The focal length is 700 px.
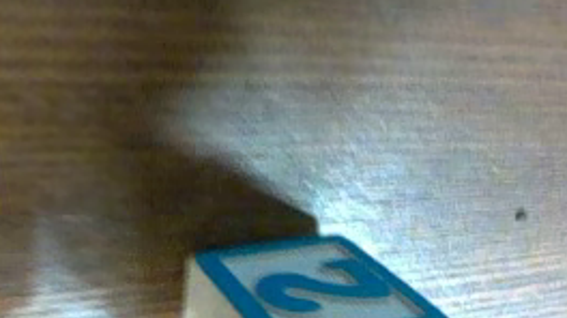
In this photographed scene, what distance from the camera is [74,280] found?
10.3 cm

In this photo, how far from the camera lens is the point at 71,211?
0.324ft

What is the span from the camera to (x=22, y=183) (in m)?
0.093

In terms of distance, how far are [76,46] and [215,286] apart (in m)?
0.041

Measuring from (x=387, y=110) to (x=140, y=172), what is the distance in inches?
1.83

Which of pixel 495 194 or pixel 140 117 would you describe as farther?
pixel 495 194

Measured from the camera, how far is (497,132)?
145mm

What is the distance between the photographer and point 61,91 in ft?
0.302

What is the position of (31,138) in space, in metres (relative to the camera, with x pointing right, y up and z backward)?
(-0.035, 0.003, -0.092)

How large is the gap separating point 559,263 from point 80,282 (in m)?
0.115

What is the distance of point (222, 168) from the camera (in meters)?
0.112

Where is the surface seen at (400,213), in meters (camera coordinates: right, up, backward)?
(0.021, -0.010, -0.138)

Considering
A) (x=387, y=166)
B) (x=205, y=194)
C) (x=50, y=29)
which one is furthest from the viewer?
(x=387, y=166)

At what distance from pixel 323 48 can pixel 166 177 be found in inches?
1.27

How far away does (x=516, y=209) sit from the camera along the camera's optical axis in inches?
6.18

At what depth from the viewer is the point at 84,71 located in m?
0.093

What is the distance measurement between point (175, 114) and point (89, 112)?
0.045 ft

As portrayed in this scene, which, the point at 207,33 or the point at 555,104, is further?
the point at 555,104

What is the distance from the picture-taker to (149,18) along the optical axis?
0.096 m

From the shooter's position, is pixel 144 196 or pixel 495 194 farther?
pixel 495 194

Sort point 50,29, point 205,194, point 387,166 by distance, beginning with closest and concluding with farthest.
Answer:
1. point 50,29
2. point 205,194
3. point 387,166

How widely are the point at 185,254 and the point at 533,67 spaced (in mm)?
76

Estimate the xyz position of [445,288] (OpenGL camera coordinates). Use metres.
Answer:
(0.032, -0.027, -0.153)
